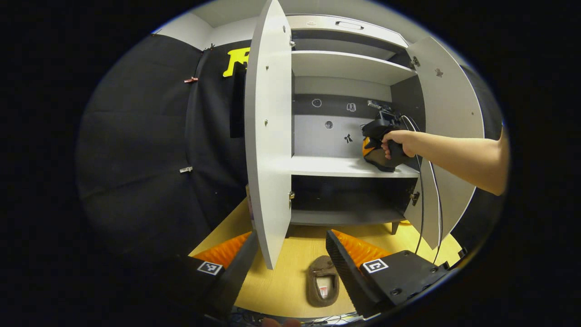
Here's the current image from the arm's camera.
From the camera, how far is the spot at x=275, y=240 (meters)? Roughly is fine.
0.27 meters

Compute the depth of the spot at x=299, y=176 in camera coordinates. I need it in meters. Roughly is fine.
0.71 meters

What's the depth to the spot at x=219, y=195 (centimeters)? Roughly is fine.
97 centimeters

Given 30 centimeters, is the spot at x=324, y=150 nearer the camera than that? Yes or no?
No

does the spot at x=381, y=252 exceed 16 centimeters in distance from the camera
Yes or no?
No

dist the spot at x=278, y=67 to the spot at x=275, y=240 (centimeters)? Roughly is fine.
40 centimeters

